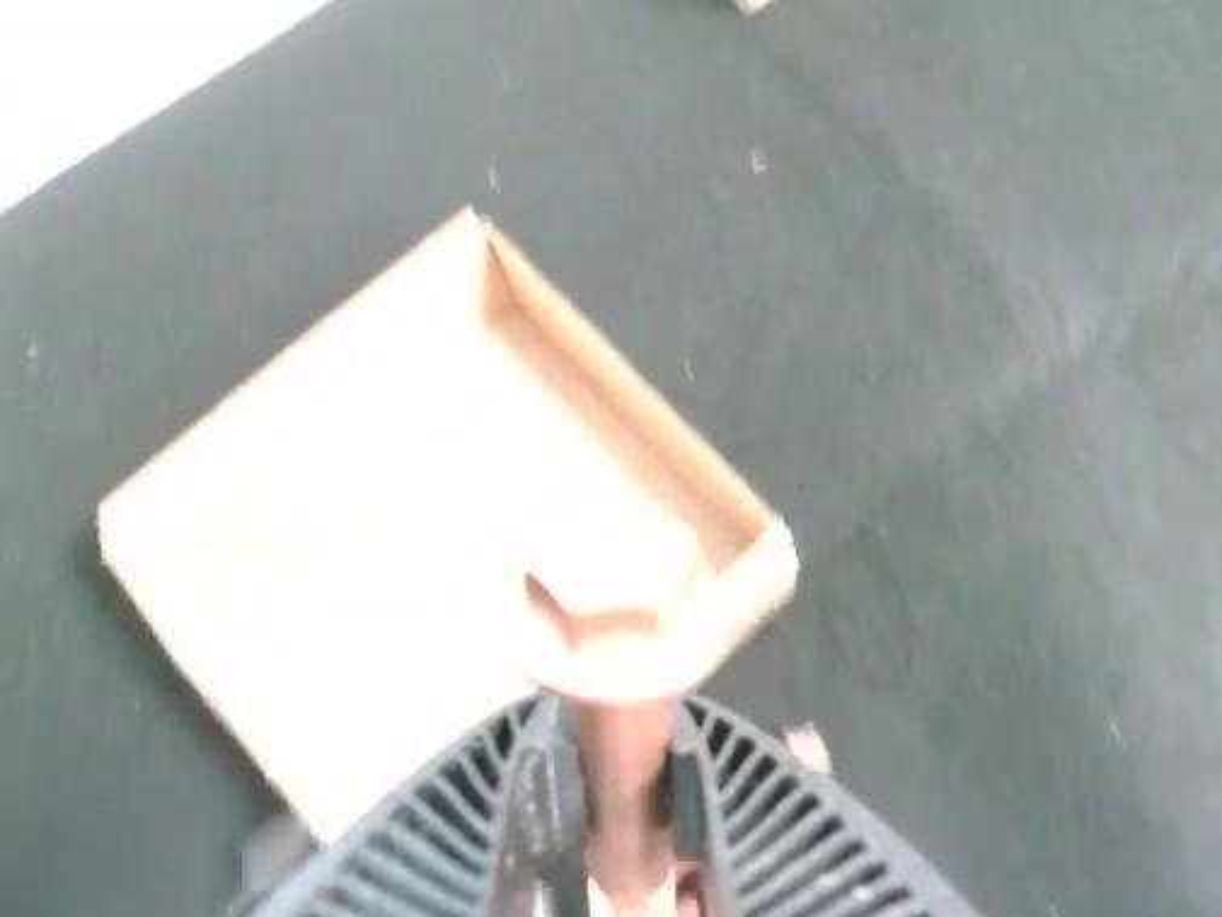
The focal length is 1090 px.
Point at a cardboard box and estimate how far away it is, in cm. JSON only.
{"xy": [330, 550], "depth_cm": 39.2}
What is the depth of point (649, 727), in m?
0.12
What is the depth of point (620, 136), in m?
0.45
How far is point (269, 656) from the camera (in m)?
0.38
